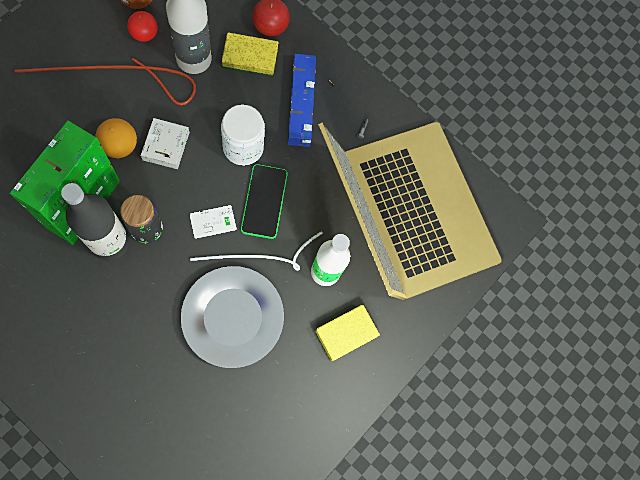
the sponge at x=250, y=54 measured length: 0.4 feet
